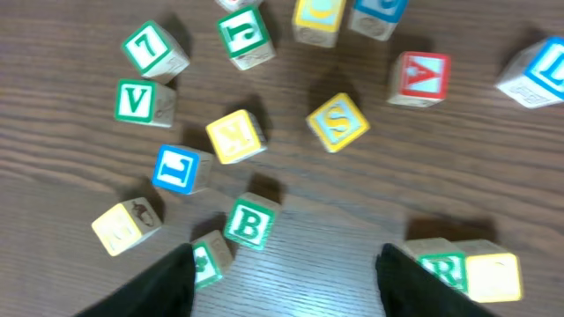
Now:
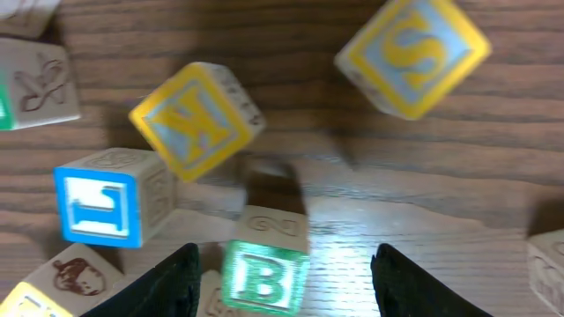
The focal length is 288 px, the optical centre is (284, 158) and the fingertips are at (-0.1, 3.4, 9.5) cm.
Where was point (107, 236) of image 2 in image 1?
[174, 185]
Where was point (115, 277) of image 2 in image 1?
[158, 223]
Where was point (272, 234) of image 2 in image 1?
[259, 202]
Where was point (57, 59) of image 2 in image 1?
[172, 96]
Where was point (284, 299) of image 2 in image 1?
[257, 238]
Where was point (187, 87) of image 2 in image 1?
[236, 119]
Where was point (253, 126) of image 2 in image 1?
[261, 143]
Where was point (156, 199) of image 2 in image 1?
[202, 174]
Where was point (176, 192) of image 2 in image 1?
[210, 177]
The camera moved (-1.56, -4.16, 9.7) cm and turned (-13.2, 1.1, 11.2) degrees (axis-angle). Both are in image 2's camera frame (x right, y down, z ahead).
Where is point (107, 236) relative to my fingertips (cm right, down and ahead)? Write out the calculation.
Match in image 1: (174, 185)
Lens distortion: small
Corrected for the turn = (174, 185) rotated by (13.2, -1.1, -11.2) degrees = (169, 140)
Shift in y = 140 - 236 = -96 px
Pixels from centre = 140 - 158 = -18 px
Depth = (focal length * move down - pixels from centre * move ahead) / shift = (288 * (-4.16) - (-18) * 9.7) / (-96) = (-1198.08 - (-174.6)) / (-96) = -1023.48 / (-96) = 10.7 cm
Right of the camera = (x - centre x) * depth / focal length = (107 - 284) * 10.7 / 288 = -6.6 cm
Down from the camera = (y - centre y) * depth / focal length = (236 - 158) * 10.7 / 288 = 2.9 cm
From the fingertips = (right, down, depth) - fingertips = (-6.6, 2.9, 10.7) - (-0.1, 3.4, 9.5) = (-6.5, -0.5, 1.2) cm
Between the fingers? no
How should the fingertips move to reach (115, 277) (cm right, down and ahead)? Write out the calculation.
Match in image 1: (158, 223)
Lens distortion: small
Corrected for the turn = (158, 223) rotated by (13.2, -1.1, -11.2) degrees = (164, 179)
Shift in y = 179 - 277 = -98 px
Pixels from centre = 179 - 158 = 21 px
Depth = (focal length * move down - pixels from centre * move ahead) / shift = (288 * (-4.16) - 21 * 9.7) / (-98) = (-1198.08 - 203.7) / (-98) = -1401.78 / (-98) = 14.3 cm
Right of the camera = (x - centre x) * depth / focal length = (115 - 284) * 14.3 / 288 = -8.4 cm
Down from the camera = (y - centre y) * depth / focal length = (277 - 158) * 14.3 / 288 = 5.9 cm
From the fingertips = (right, down, depth) - fingertips = (-8.4, 5.9, 14.3) - (-0.1, 3.4, 9.5) = (-8.3, 2.5, 4.8) cm
Between the fingers? no
